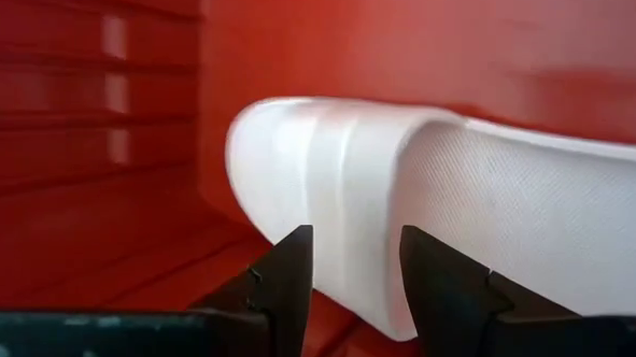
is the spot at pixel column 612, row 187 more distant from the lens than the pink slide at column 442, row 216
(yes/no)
No
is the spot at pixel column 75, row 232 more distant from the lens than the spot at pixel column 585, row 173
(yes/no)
Yes
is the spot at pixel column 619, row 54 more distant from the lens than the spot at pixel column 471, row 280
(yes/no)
Yes
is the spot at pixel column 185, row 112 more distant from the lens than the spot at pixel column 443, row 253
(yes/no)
Yes
